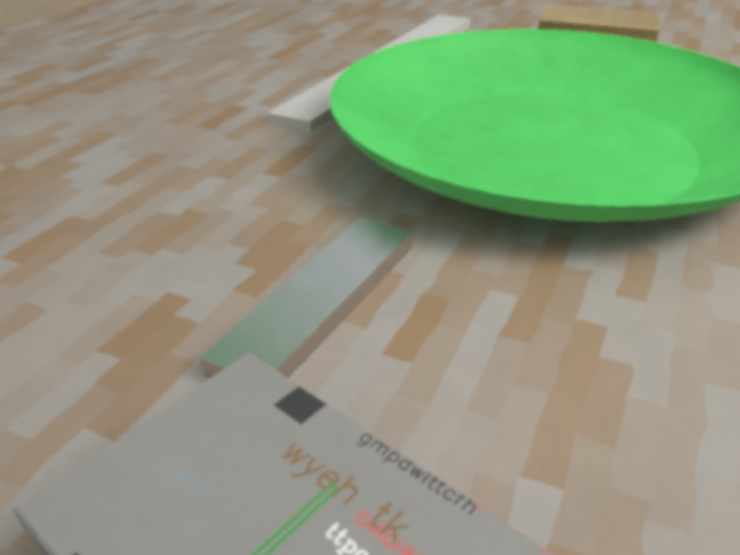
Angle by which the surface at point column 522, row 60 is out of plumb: 59°
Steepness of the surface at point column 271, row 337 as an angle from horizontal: 0°
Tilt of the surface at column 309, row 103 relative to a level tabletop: 0°
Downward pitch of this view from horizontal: 36°
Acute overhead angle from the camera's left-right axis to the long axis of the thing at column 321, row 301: 60°
